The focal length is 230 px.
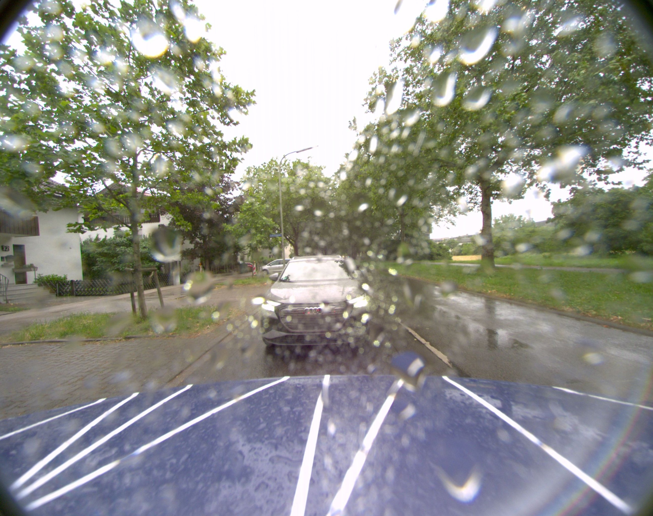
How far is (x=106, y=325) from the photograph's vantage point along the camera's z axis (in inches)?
231

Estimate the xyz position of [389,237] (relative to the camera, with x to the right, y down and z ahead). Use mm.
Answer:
(18038, -6747, 67008)

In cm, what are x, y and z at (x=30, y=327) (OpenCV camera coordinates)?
(-845, 190, 651)

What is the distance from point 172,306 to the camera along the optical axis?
893 cm

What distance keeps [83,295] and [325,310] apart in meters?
16.2

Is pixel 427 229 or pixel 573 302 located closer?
pixel 573 302

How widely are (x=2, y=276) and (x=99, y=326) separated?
11.6 meters

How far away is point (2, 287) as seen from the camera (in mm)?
11440

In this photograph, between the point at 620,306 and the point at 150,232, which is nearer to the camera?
the point at 620,306

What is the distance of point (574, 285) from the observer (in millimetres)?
8057

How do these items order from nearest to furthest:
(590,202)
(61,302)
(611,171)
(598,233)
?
1. (611,171)
2. (61,302)
3. (598,233)
4. (590,202)

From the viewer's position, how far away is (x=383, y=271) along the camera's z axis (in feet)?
75.0

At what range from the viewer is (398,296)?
923cm

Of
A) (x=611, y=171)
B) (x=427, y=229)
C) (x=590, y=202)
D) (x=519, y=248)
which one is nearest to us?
(x=611, y=171)

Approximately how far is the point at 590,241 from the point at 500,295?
1020 inches

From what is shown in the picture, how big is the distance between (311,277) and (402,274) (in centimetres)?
1243

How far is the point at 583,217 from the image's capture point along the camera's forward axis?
24067 millimetres

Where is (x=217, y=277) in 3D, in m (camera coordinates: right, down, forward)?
(-11.13, 1.66, 23.13)

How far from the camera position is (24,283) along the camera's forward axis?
12.4 m

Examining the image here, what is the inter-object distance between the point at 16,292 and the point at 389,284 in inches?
721

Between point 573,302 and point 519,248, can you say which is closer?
point 573,302

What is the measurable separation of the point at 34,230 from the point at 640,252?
41500 mm

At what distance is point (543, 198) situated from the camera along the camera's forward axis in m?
9.53
